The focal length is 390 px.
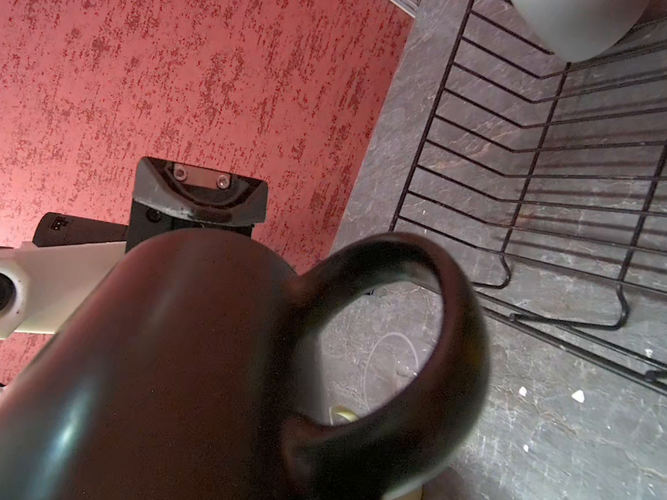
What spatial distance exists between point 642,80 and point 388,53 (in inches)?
21.43

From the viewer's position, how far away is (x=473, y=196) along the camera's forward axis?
484 millimetres

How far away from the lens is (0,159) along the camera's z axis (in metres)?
0.588

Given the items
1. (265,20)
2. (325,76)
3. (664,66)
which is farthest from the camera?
(325,76)

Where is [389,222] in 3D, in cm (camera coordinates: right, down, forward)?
(8.7, -4.1, 62.9)

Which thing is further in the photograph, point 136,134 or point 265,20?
point 265,20

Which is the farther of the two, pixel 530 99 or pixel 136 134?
pixel 136 134

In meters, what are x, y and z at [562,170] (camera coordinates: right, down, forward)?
(0.221, -0.073, 0.391)

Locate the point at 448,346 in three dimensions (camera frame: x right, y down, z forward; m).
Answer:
(0.019, 0.015, 0.067)

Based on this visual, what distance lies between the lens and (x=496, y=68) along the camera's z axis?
0.514m

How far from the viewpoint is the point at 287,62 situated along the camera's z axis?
2.404 feet

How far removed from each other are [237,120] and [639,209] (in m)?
0.610

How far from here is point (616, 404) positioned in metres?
0.301

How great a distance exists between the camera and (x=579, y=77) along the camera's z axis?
0.404 metres

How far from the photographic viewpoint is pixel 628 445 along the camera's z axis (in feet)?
0.946

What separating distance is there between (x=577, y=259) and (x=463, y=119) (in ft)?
0.852

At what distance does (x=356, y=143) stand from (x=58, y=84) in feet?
1.745

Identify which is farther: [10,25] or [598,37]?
[10,25]

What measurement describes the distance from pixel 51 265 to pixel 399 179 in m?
0.525

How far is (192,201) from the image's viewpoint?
0.504ft

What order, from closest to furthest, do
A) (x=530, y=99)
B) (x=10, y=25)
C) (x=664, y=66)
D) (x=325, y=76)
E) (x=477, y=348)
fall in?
(x=477, y=348) < (x=664, y=66) < (x=530, y=99) < (x=10, y=25) < (x=325, y=76)

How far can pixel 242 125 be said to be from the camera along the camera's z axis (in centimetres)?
72.4

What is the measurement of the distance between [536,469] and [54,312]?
1.211ft
